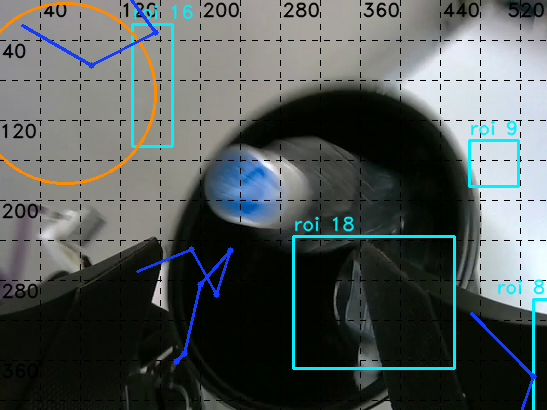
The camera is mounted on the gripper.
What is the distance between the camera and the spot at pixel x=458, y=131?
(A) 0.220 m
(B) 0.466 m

B

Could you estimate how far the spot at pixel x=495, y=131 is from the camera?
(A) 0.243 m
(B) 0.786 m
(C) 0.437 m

C

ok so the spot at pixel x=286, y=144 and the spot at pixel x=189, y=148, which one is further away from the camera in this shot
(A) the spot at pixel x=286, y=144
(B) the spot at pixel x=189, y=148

B

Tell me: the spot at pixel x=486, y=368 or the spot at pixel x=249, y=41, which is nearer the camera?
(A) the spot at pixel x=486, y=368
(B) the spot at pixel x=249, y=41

A

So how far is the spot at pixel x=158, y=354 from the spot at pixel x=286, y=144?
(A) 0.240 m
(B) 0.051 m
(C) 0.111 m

A

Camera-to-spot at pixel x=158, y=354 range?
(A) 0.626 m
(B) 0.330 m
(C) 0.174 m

B

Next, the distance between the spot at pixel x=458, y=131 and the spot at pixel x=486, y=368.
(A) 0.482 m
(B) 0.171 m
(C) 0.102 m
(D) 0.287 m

A

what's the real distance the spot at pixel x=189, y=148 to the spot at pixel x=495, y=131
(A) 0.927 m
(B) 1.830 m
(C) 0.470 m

C

